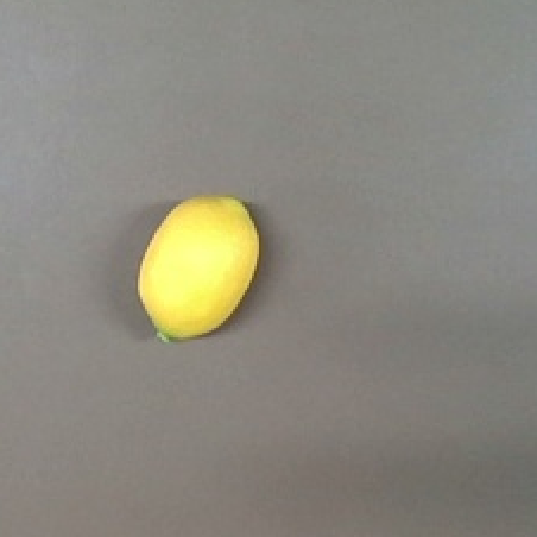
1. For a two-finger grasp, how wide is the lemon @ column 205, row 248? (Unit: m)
Around 0.061 metres across.
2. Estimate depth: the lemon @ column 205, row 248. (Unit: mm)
518 millimetres from the camera.
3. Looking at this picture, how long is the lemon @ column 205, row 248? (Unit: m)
Roughly 0.091 metres.
